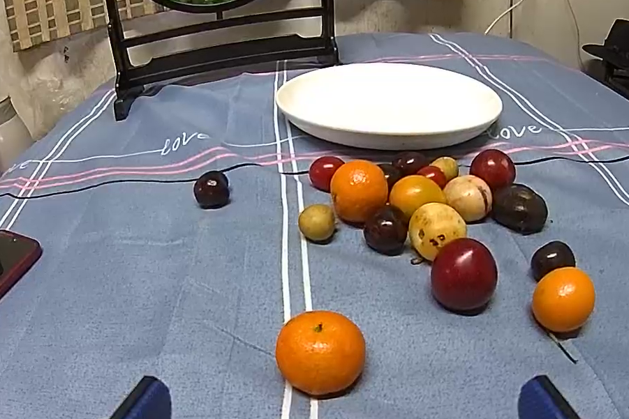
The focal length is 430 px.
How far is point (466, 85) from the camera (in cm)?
50.5
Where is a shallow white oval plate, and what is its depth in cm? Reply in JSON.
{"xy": [360, 104], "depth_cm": 50.3}
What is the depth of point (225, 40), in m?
1.185
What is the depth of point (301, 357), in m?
0.197
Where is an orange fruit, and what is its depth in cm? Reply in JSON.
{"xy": [321, 347], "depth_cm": 19.7}
